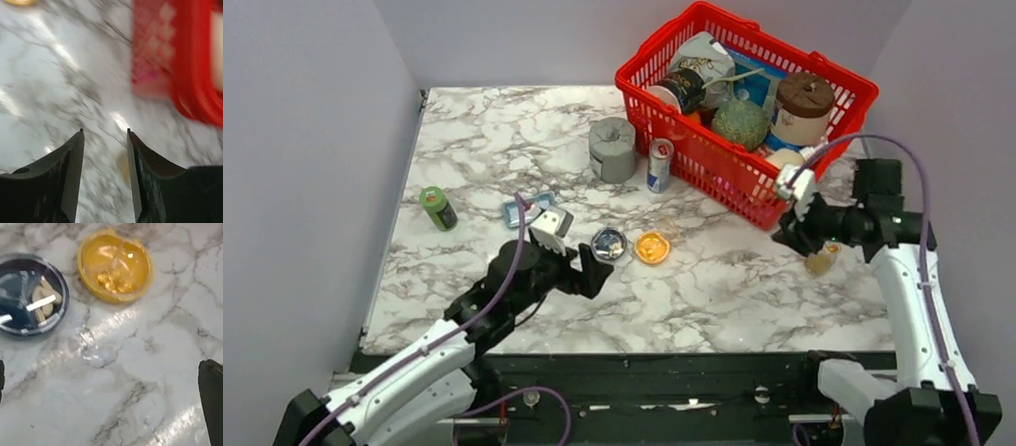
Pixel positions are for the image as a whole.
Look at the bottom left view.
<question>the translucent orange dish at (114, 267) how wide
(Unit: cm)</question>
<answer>Maybe 7.3 cm.</answer>
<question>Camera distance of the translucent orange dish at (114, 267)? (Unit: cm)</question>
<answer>33.2 cm or so.</answer>
